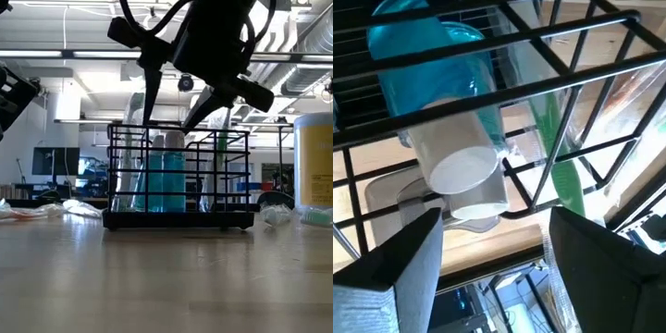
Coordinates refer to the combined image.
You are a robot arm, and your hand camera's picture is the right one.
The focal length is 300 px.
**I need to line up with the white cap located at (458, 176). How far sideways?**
0.015 metres to the left or so.

